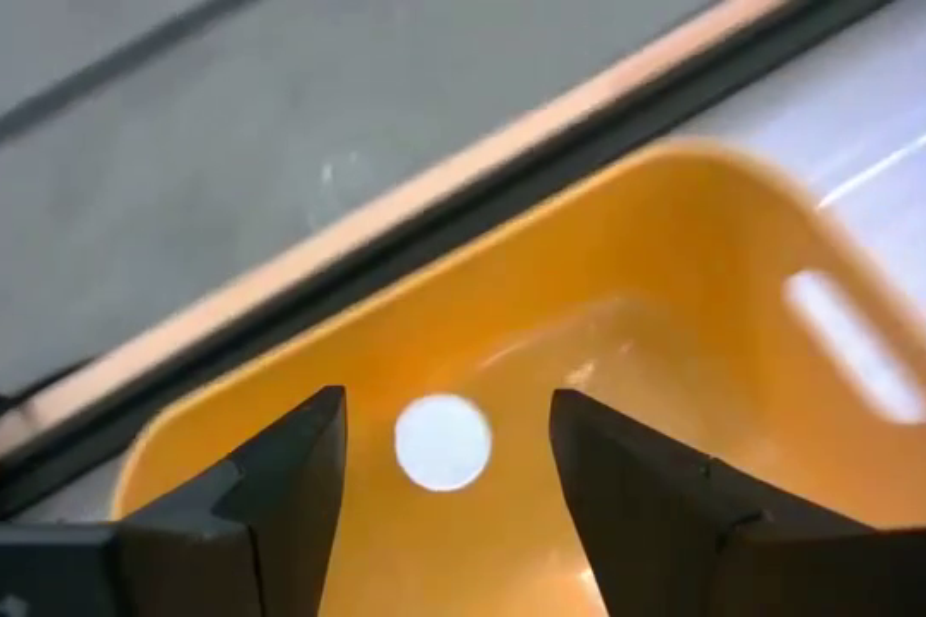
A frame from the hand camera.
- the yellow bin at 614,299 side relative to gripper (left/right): Right.
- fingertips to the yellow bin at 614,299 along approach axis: 0.111 m.
